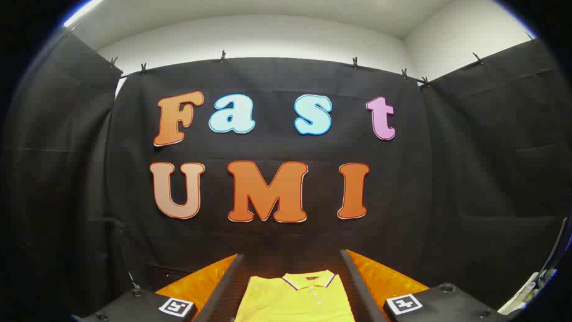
From where this photo was taken, how far away is the spot at column 276, row 32? Report lengths in inches. Digits only. -> 52.1
Need to know if the spot at column 204, row 59 is further from the camera than the folded yellow polo shirt seen at column 294, row 309. (yes/no) -> yes
How far off is the spot at column 441, row 234 from whoever took this picture? Report lengths in inches. Digits only. -> 34.9
Of the two, the spot at column 385, row 97 and the spot at column 154, row 211, which is closest to the camera? -> spot at column 154, row 211
Along the viewing direction, how far away is the spot at column 286, row 92? Report lengths in inches. Digits only. -> 42.6
Tell me how far into the scene the spot at column 356, row 148 sits, measured from the camera. Report lengths in inches. Digits only. -> 40.8
